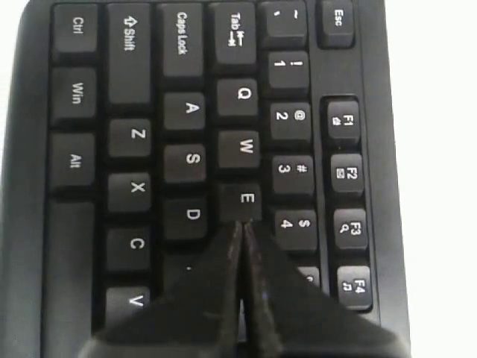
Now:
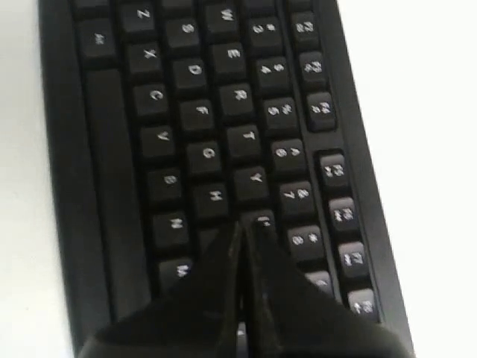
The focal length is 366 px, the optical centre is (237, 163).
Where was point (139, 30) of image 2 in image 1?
[125, 151]
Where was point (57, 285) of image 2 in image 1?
out of view
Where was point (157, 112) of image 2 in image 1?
[133, 266]
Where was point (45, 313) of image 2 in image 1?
out of view
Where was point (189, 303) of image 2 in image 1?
on the gripper
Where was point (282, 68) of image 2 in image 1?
[305, 221]
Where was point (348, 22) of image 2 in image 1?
[398, 151]
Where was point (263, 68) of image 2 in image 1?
[280, 219]
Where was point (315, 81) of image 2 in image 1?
[348, 245]
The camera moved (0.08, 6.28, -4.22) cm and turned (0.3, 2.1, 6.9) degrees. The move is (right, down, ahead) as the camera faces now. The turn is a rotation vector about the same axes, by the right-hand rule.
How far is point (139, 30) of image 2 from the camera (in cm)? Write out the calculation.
Match in image 1: (125, 151)
Lens distortion: small
Corrected for the turn = (125, 151) rotated by (-0.3, -2.1, -6.9) degrees = (110, 167)
Parallax in y = 167 − 30 = 137 px
Pixels from centre = 167 − 163 = 4 px
Depth = (focal length × move down − pixels from centre × move ahead) / parallax = (366 × 6.28 − 4 × (-4.22)) / 137 = (2298.48 − (-16.88)) / 137 = 2315.36 / 137 = 16.9 cm
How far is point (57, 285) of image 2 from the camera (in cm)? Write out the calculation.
Match in image 1: out of view, so can't triangulate
Estimated depth ≈ 17.2 cm
